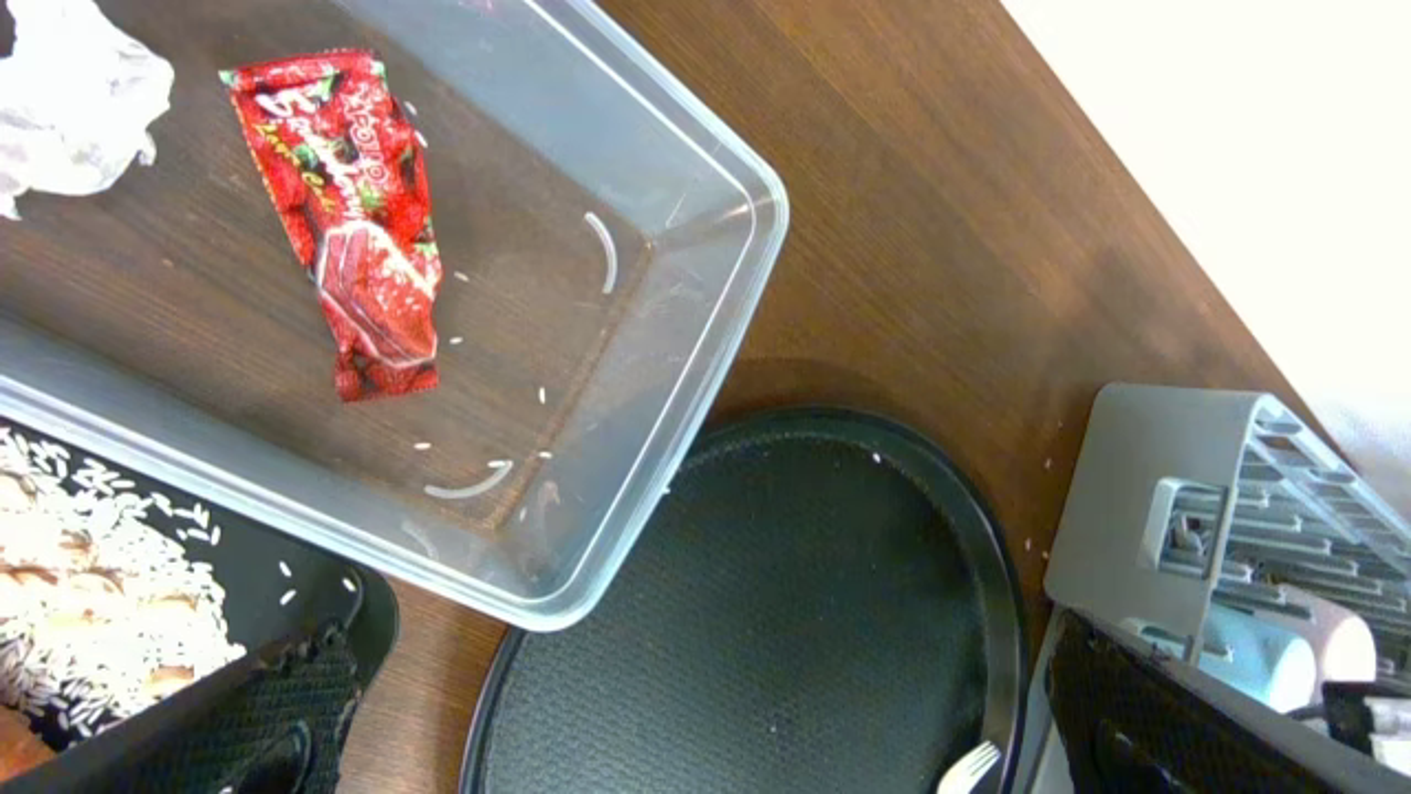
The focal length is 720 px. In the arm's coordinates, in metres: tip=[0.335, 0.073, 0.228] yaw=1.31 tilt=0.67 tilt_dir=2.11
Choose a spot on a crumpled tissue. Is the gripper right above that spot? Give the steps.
Crumpled tissue: at (80, 89)
Spot straight below the gripper: (433, 476)
Error right in the image ≈ -0.115 m
Error up in the image ≈ 0.135 m
Image right, in the arm's axes = (cos(yaw), sin(yaw)) = (cos(1.31), sin(1.31)) = (0.258, 0.966)
Image up, in the arm's axes = (-sin(yaw), cos(yaw)) = (-0.966, 0.258)
Move = error right · image right + error up · image up = -0.115 · (0.258, 0.966) + 0.135 · (-0.966, 0.258) = (-0.160, -0.076) m
New position = tip + move = (0.335, 0.073) + (-0.160, -0.076) = (0.175, -0.003) m
Length of the move = √((-0.160)² + (-0.076)²) = 0.177 m
Lined up (within 0.02 m)? 0.177 ≥ 0.02, so no
